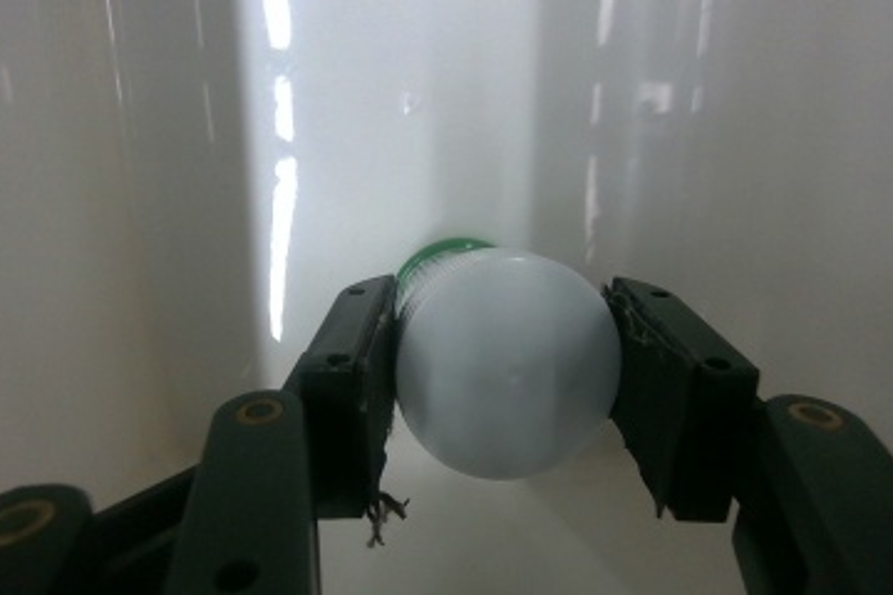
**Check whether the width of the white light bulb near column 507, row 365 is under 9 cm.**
Yes.

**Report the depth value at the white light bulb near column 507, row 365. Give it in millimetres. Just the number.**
88

